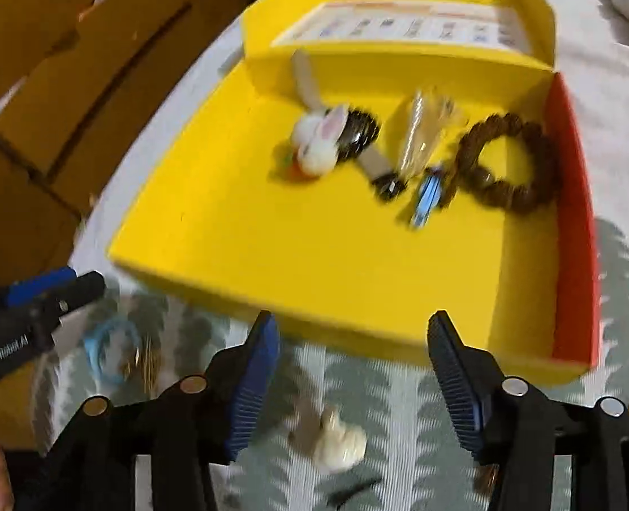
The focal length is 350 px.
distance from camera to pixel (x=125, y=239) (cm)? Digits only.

26

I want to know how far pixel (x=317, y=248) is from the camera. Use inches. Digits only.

10

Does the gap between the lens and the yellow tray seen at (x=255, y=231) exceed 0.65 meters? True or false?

False

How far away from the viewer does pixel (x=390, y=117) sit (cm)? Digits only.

30

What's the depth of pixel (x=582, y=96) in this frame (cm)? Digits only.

26

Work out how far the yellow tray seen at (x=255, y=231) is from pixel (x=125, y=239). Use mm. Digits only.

111

